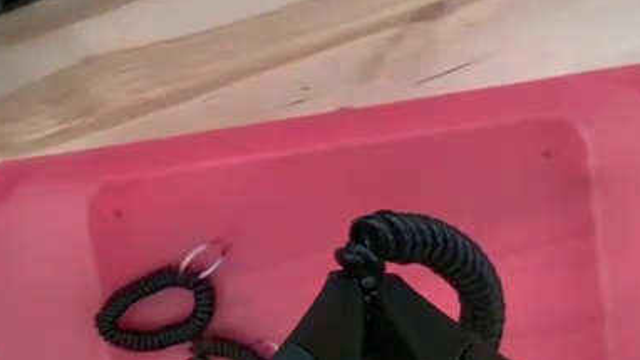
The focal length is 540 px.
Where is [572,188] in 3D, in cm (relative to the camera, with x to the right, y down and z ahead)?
(11.1, 0.4, 23.9)

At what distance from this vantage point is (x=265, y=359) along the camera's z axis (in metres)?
0.250

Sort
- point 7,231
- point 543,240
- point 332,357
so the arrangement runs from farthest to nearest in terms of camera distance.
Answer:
point 543,240 → point 7,231 → point 332,357

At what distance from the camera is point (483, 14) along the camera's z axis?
0.790 feet

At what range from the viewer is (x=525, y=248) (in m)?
0.242

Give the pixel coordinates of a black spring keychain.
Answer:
(444, 270)

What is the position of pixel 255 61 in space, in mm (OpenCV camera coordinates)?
(-30, -54, 250)

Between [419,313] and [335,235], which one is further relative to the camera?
[335,235]

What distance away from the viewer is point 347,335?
2.99 inches

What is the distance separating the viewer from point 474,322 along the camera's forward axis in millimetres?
120

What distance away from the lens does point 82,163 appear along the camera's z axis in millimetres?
253

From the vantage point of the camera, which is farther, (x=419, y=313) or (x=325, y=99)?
(x=325, y=99)

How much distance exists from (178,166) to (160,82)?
40mm

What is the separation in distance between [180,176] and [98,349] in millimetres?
93

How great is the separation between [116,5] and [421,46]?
142 millimetres

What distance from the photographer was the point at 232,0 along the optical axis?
25.0 cm

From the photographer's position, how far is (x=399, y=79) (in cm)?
24.5

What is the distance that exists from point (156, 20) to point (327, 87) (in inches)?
3.36
